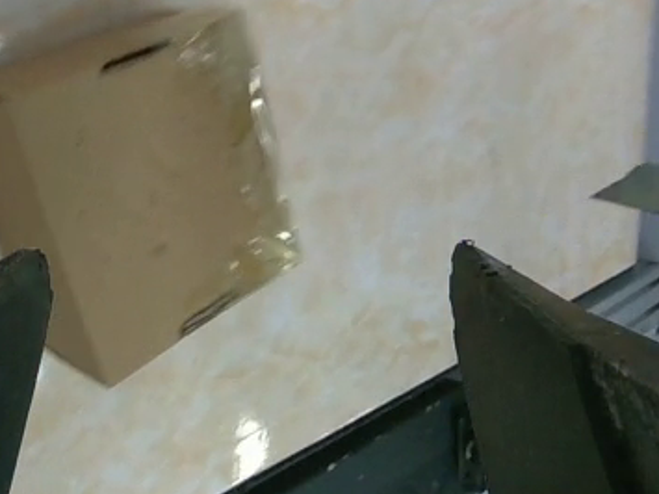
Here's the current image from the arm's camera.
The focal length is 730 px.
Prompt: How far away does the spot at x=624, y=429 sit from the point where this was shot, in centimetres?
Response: 8.6 cm.

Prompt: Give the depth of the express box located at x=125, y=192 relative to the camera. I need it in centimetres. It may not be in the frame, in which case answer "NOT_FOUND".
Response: 24.8 cm.

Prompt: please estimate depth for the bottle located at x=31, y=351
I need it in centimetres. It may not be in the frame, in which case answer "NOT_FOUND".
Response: NOT_FOUND

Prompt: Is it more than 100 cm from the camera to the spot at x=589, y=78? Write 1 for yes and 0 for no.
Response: 0

